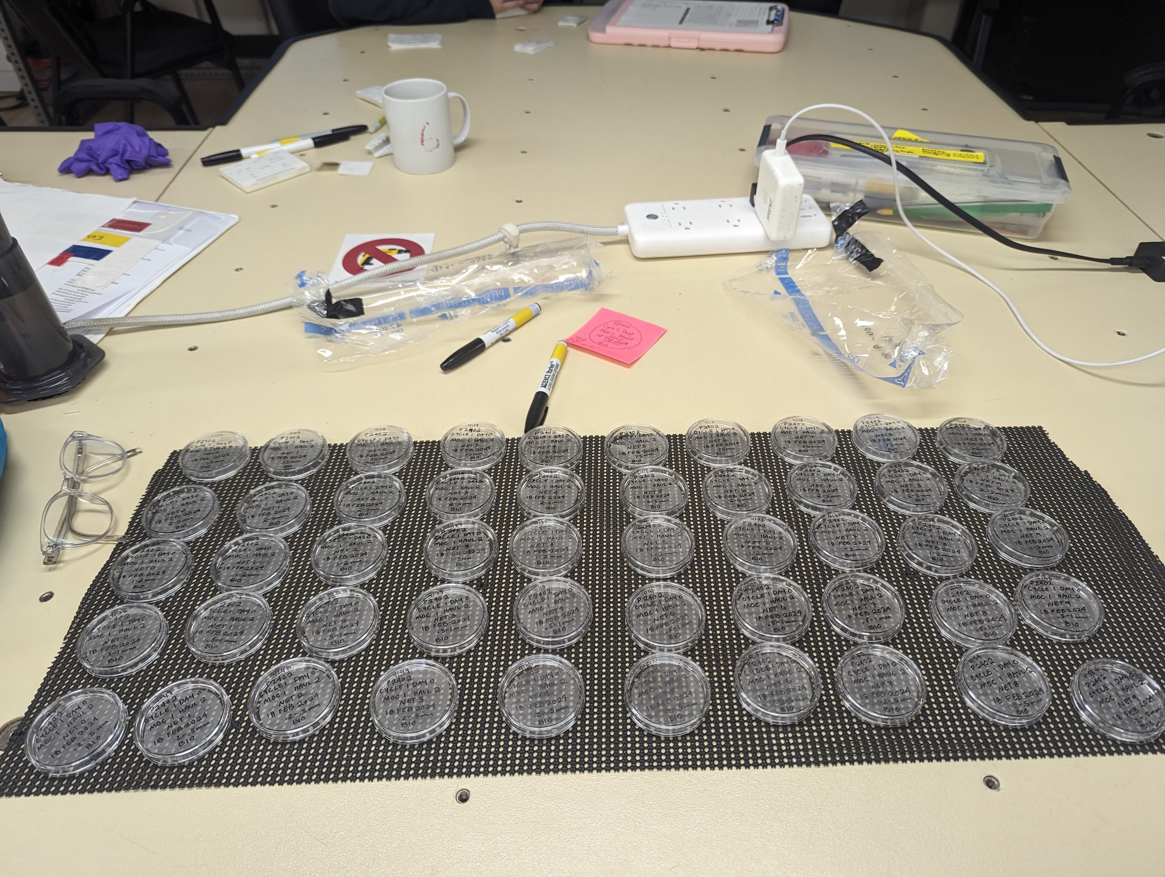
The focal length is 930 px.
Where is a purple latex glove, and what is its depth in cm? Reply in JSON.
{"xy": [115, 151], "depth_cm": 106.2}
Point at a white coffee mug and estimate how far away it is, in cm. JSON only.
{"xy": [422, 125], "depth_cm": 104.1}
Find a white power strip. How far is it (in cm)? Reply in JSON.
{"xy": [714, 227], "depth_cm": 93.6}
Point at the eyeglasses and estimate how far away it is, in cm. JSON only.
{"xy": [78, 503], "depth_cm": 70.8}
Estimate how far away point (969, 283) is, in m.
0.902
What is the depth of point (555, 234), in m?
0.970
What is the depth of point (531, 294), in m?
0.895
